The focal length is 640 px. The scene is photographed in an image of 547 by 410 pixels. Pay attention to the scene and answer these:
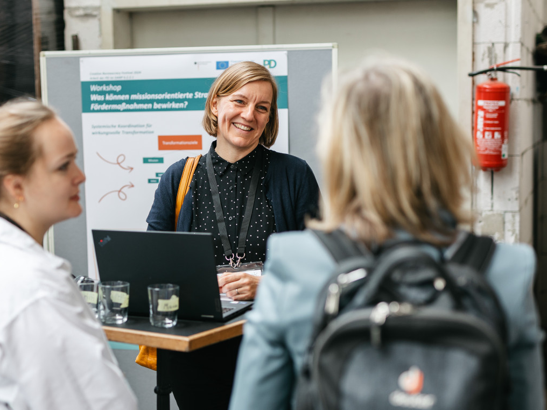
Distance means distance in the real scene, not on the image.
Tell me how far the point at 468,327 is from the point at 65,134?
87 cm

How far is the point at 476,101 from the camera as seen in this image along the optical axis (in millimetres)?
3191

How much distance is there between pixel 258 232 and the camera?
2.01 meters

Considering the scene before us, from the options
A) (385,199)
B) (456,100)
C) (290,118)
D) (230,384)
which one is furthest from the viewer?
(456,100)

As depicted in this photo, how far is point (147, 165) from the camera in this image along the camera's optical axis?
2.96 m

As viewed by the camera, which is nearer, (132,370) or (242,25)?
(132,370)

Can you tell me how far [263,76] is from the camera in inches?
80.9

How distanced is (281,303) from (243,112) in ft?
3.99

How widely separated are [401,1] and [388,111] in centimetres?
288

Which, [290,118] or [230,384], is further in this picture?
[290,118]

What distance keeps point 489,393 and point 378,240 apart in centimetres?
23

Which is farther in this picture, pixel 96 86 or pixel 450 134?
pixel 96 86

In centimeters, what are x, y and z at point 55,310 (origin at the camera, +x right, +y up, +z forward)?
(-38, -19, 111)

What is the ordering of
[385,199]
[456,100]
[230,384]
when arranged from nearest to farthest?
[385,199]
[230,384]
[456,100]

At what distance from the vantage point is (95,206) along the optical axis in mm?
2996

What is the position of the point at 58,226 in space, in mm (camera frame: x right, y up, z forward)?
(-1036, -105, 3020)

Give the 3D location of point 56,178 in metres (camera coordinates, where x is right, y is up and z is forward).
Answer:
(-0.43, 0.05, 1.25)

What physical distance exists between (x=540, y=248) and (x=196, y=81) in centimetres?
265

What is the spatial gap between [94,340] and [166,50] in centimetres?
198

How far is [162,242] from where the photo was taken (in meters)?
1.54

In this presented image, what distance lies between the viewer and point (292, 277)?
88cm

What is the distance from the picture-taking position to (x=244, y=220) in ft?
6.60

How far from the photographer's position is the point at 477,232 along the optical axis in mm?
3326
